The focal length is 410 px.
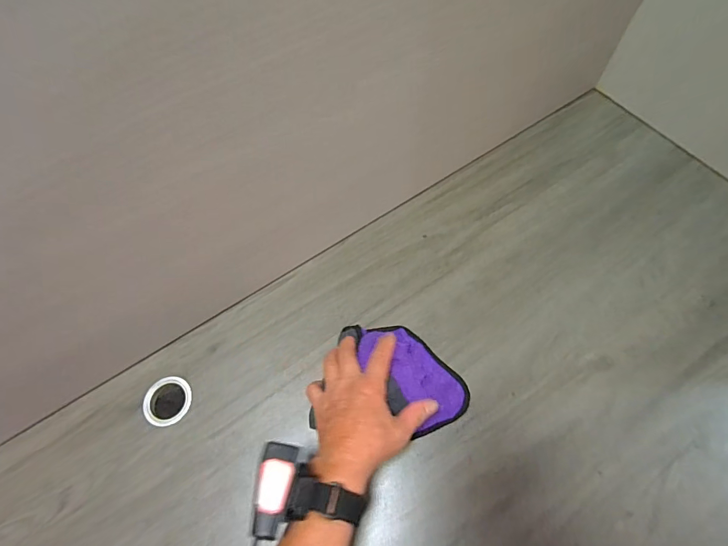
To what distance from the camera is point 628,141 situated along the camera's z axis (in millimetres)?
654

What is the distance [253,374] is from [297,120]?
1.014 ft

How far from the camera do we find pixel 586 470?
17.68 inches

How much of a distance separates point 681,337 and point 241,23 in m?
0.591

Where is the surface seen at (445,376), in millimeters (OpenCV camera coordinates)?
(100, 126, 497)

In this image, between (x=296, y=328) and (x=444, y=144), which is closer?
(x=296, y=328)

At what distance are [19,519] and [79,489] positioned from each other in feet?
0.199

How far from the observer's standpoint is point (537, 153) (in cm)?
64.7

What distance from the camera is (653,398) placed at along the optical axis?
47.6 cm

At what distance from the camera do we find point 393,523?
1.433 feet

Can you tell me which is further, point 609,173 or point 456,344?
point 609,173

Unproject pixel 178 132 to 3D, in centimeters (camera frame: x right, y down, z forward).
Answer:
(-14.5, -11.0, 31.9)

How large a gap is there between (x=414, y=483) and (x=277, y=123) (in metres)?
0.396

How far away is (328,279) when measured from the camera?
56.2 centimetres

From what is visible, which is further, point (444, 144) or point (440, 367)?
point (444, 144)

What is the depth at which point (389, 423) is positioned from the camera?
1.330 feet

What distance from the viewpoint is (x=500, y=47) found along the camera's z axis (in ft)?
1.821

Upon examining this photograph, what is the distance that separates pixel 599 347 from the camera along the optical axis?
0.507 meters

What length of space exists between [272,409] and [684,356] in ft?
1.656

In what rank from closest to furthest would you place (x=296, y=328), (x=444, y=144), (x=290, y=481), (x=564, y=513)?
(x=290, y=481) < (x=564, y=513) < (x=296, y=328) < (x=444, y=144)

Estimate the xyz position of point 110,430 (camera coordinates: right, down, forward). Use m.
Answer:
(-0.303, 0.189, 0.491)

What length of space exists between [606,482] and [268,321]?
0.431 m

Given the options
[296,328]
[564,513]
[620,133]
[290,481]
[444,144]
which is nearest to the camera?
[290,481]
